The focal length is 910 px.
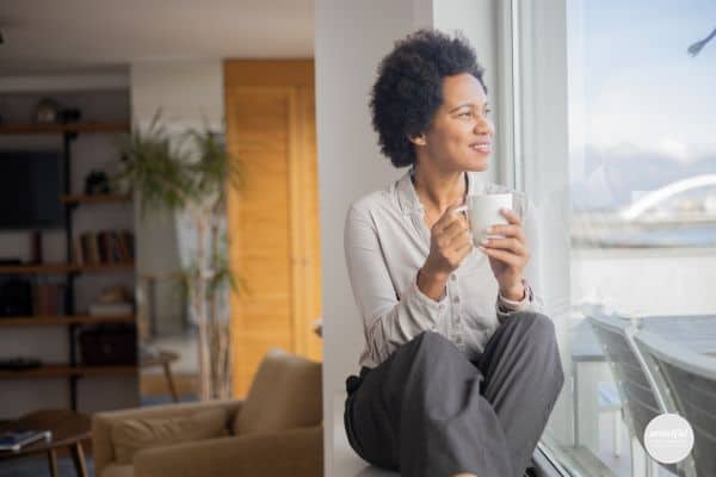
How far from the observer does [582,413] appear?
6.19 feet

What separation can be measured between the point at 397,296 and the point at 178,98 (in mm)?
4748

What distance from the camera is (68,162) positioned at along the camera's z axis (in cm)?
678

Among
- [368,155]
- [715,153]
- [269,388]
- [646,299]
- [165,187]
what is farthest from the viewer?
[165,187]

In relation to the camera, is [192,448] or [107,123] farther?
[107,123]

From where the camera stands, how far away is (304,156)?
20.9 ft

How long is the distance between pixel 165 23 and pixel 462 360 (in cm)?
409

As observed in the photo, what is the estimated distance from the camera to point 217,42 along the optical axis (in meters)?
5.77

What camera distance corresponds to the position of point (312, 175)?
21.0ft

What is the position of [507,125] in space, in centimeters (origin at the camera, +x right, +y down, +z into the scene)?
(40, -30, 241)

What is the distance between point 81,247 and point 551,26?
5.24 meters

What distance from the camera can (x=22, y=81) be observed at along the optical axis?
678 cm

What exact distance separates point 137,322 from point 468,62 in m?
4.92

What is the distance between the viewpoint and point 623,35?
146 centimetres

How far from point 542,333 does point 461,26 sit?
1.10 m

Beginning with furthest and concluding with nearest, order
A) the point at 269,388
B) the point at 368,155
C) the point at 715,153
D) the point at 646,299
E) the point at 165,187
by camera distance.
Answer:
the point at 165,187 > the point at 269,388 > the point at 368,155 > the point at 646,299 > the point at 715,153

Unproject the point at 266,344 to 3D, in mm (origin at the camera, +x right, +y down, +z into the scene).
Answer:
(-644, 745, 6426)

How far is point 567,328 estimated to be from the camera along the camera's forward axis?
75.8 inches

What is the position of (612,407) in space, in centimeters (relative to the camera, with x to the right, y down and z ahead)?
(47, 31, 167)

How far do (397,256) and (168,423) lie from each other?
234cm

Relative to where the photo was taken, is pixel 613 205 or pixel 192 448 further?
pixel 192 448

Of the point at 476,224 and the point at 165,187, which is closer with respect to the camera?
the point at 476,224

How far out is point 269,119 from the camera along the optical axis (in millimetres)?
6367
